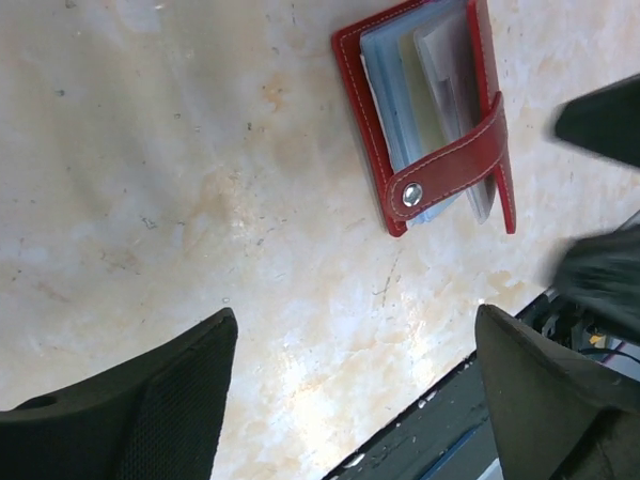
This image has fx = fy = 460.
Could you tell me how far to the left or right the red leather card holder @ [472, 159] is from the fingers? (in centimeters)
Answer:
4.6 cm right
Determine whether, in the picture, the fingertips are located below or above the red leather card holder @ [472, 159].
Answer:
below
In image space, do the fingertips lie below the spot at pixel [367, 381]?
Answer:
no
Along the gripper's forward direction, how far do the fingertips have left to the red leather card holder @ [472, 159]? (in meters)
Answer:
0.071 m
